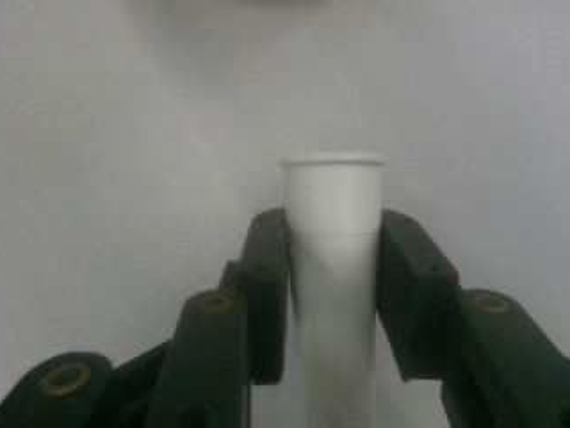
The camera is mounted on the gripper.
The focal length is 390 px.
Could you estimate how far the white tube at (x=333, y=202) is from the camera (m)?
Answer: 0.083 m.
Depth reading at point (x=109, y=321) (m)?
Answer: 0.130 m.
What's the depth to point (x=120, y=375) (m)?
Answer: 0.063 m.
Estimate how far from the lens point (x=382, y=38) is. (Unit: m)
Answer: 0.149 m.
